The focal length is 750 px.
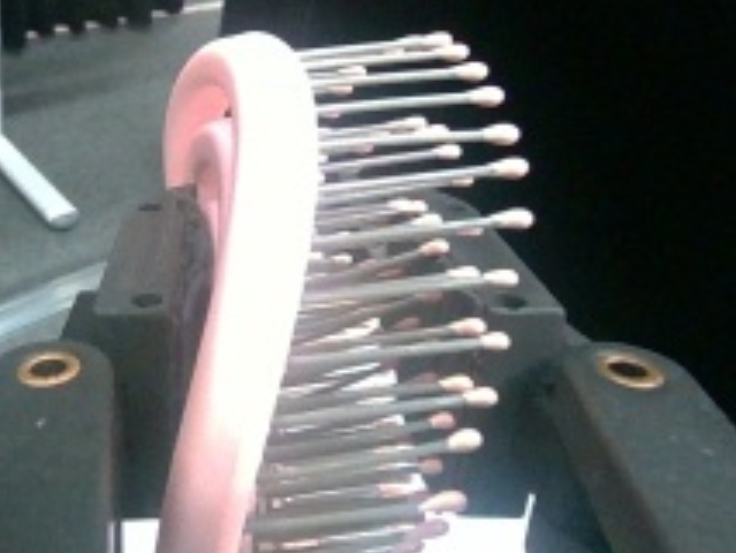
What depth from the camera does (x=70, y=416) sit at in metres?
0.063

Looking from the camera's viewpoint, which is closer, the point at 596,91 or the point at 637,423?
the point at 637,423

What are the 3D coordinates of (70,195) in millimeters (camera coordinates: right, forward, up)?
(-663, 1582, 180)

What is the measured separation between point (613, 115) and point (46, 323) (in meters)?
0.977

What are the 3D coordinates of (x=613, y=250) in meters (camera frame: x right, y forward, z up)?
(0.323, 1.094, 0.038)

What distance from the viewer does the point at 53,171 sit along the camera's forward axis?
1.638 m

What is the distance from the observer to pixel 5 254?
138.9 centimetres

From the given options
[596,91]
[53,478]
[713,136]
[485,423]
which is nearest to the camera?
[53,478]

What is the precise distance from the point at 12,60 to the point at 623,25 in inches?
66.53

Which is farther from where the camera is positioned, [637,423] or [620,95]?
[620,95]

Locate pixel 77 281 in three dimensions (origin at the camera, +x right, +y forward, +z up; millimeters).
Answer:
(-566, 1393, -12)

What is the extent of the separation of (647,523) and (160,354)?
0.046 m

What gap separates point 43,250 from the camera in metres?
1.425

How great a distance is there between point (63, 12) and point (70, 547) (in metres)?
2.362

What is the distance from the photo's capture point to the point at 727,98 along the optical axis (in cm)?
92.5

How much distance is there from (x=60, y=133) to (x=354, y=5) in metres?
0.894

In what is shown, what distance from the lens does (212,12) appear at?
8.475 ft

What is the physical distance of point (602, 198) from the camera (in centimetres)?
107.6

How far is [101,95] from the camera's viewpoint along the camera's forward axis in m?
1.947

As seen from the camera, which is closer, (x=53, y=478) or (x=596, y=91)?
(x=53, y=478)

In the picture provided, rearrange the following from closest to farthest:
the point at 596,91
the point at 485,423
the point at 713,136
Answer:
the point at 485,423 → the point at 713,136 → the point at 596,91

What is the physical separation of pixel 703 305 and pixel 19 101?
161.8cm

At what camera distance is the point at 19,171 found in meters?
1.538
